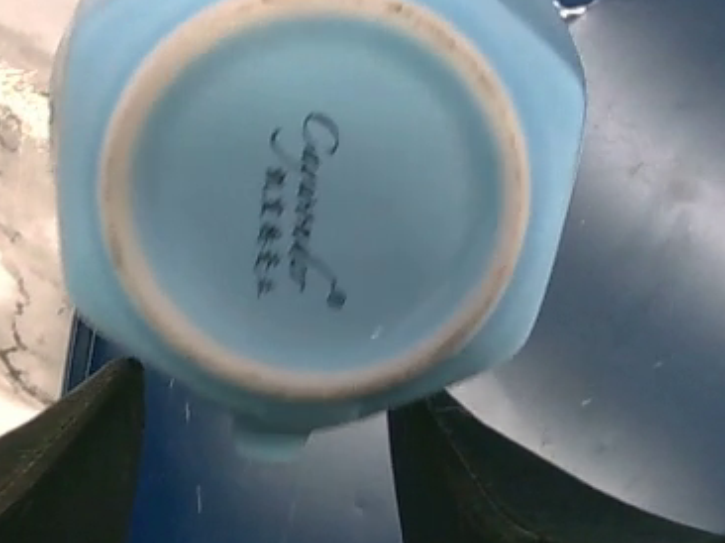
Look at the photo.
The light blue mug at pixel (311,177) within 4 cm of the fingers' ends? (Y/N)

N

